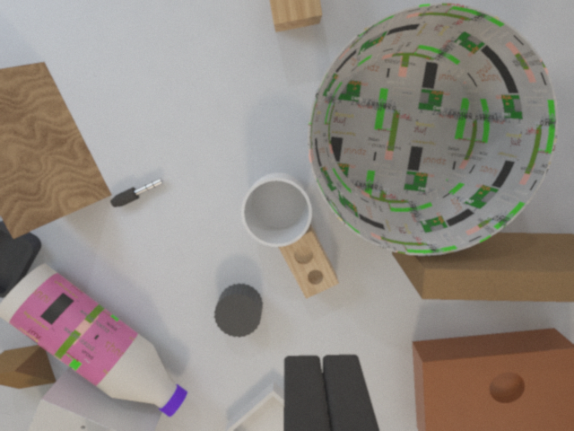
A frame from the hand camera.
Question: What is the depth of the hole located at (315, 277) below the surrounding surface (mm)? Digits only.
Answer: 11

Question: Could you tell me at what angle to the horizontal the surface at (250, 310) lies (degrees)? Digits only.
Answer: 0

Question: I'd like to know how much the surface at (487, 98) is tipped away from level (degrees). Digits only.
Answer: 73

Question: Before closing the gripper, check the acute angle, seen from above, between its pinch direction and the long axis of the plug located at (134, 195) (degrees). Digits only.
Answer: 23

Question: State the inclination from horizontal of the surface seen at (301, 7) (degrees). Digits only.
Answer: 0

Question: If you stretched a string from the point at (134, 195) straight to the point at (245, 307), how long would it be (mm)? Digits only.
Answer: 155

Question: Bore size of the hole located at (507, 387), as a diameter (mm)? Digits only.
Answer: 35

